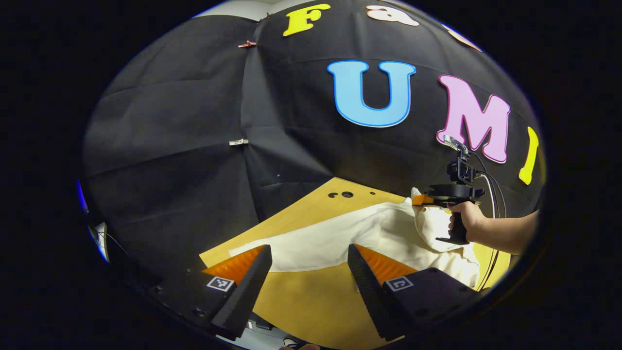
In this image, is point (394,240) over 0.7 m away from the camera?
No.
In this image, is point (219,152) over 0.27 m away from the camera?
Yes.
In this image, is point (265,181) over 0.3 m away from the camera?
Yes.
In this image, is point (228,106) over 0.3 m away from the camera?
Yes.
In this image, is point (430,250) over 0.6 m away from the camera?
No.
